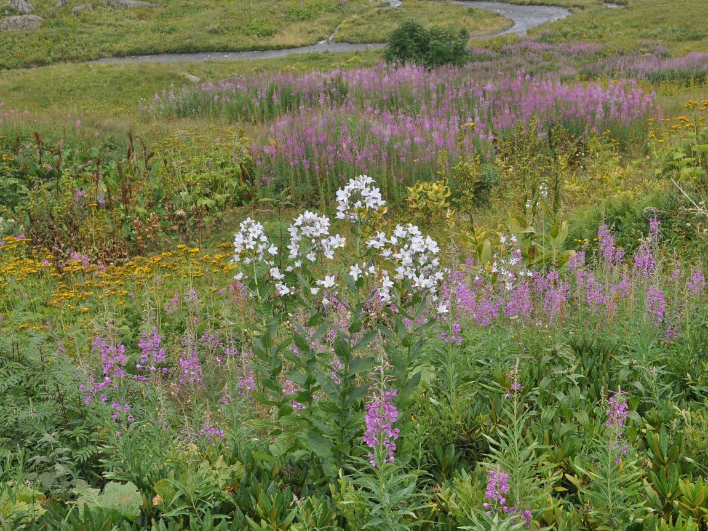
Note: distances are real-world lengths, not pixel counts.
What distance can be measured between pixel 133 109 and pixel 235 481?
17.7 m

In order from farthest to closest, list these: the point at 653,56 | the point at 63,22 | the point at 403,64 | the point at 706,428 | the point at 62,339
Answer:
the point at 63,22 → the point at 653,56 → the point at 403,64 → the point at 62,339 → the point at 706,428

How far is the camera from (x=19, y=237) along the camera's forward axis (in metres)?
7.32

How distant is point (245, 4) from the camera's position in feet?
166

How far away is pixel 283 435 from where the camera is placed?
2.70m

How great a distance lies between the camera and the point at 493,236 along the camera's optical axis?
22.9ft

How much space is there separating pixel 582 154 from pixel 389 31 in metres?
32.3

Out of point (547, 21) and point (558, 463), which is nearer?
point (558, 463)

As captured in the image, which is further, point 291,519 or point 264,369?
point 264,369

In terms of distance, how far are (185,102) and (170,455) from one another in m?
13.5

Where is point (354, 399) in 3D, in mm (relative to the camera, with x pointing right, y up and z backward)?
(0, -544, -2553)

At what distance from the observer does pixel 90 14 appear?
45.0 m

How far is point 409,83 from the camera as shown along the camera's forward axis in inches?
538

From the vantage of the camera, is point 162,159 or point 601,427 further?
point 162,159

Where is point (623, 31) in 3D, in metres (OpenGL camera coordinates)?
(15.40, 13.37, -36.10)

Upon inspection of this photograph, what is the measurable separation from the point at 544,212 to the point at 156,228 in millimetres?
4791

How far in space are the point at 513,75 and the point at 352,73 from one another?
14.4 ft

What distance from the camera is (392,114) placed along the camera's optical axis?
12553 millimetres

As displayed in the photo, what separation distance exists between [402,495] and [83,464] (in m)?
2.25

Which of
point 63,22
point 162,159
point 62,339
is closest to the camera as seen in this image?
point 62,339

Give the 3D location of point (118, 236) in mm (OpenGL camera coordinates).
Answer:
(-3072, 377, -8123)

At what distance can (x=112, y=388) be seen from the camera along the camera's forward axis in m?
3.76

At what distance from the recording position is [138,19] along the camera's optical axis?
45438 mm
